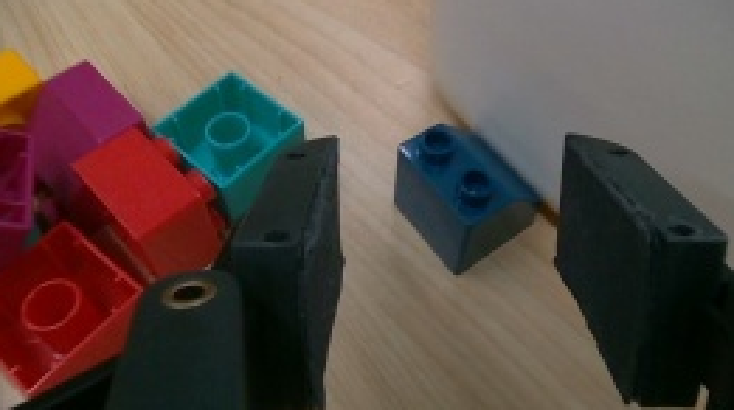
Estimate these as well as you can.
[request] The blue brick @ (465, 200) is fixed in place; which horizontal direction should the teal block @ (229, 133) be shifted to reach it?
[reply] Right.
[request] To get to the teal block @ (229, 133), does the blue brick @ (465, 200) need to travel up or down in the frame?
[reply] Up.
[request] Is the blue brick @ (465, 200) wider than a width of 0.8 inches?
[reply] Yes.
